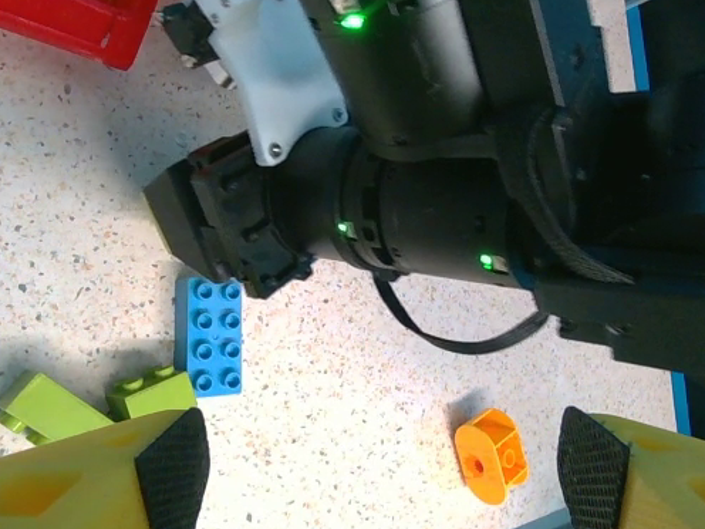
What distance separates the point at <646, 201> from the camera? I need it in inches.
5.2

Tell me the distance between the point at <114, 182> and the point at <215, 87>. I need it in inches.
3.5

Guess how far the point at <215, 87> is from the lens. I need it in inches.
13.5

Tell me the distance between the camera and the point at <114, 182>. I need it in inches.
11.8

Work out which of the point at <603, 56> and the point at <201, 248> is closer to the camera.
point at <603, 56>

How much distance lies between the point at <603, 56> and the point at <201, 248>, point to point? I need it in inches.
7.0

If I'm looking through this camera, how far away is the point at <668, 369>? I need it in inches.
5.6

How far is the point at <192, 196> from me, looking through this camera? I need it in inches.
9.4

